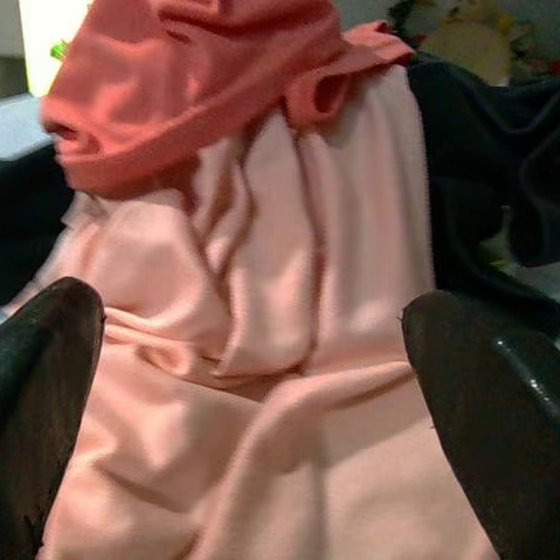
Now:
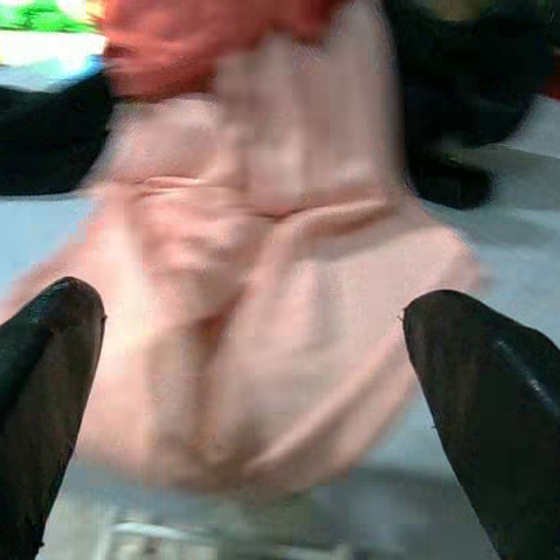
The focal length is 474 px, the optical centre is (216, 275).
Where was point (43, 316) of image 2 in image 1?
on the gripper
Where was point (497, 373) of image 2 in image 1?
on the gripper
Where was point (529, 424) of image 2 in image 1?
on the gripper
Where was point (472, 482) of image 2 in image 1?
on the gripper
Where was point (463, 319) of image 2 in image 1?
on the gripper
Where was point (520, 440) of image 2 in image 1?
on the gripper
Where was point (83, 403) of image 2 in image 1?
on the gripper
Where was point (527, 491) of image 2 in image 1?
on the gripper
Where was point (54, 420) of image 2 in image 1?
on the gripper
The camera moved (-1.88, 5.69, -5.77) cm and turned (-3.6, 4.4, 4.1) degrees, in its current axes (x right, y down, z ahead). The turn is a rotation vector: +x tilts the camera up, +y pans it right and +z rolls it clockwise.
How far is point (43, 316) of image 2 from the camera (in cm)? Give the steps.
Same point in image 1: it moves with the camera, so can't triangulate
Depth by eye ~ 7.7 cm
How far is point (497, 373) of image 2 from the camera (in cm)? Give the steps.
Same point in image 1: it moves with the camera, so can't triangulate
Depth by eye ~ 7.2 cm
